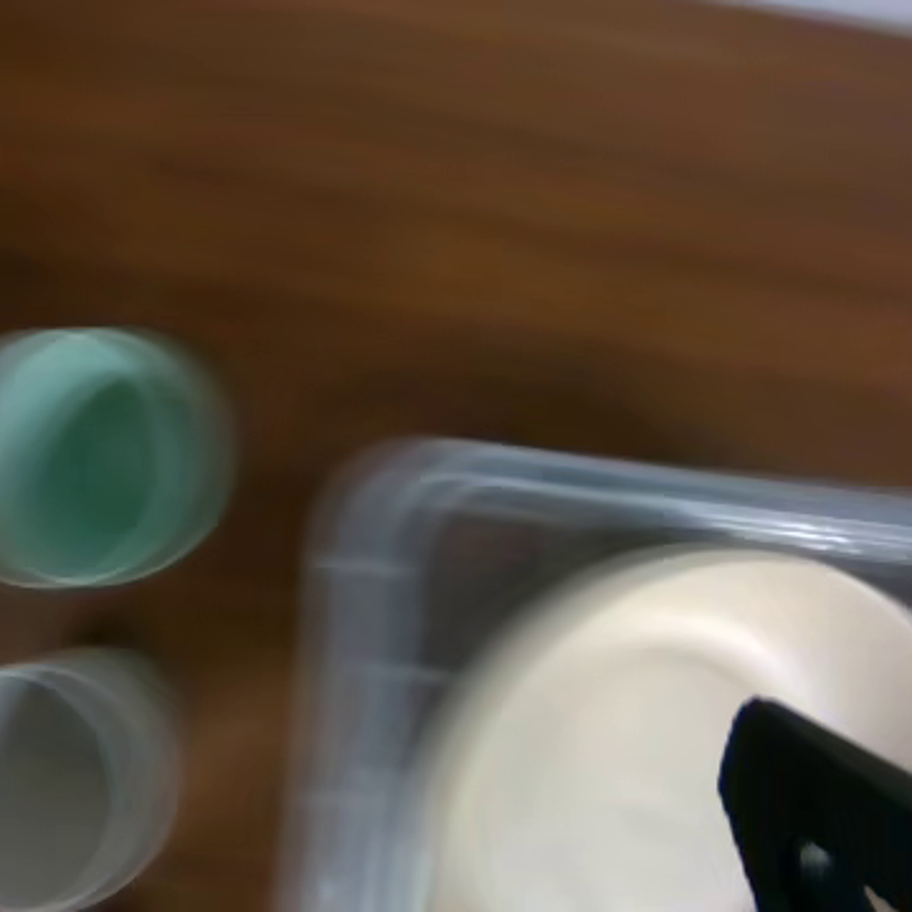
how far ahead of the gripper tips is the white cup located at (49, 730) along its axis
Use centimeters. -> approx. 16.0 cm
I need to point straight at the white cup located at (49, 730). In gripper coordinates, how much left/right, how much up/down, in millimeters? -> left 110 mm; down 155 mm
